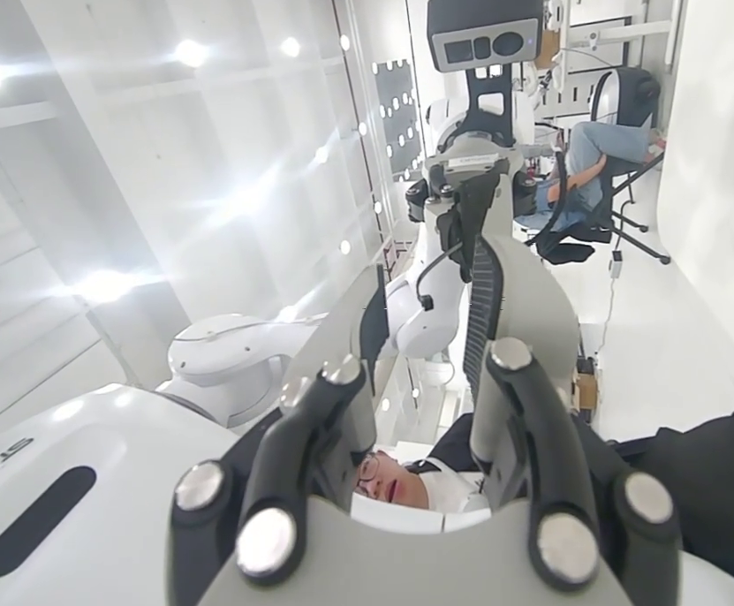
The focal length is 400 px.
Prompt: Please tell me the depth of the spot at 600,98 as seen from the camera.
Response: That's 238 centimeters.

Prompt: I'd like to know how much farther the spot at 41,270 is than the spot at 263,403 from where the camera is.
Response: Roughly 307 centimeters.

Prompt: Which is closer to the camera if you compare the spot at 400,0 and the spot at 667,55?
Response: The spot at 667,55 is closest.

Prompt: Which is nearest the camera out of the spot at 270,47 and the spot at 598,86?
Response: The spot at 598,86, by the look of it.

